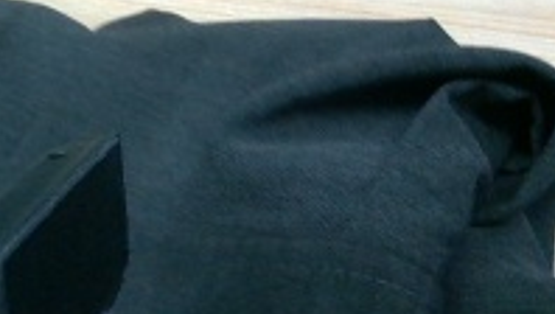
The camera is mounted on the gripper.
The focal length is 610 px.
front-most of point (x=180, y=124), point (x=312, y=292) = point (x=312, y=292)
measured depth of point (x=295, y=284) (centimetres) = 11
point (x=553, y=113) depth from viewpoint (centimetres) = 12
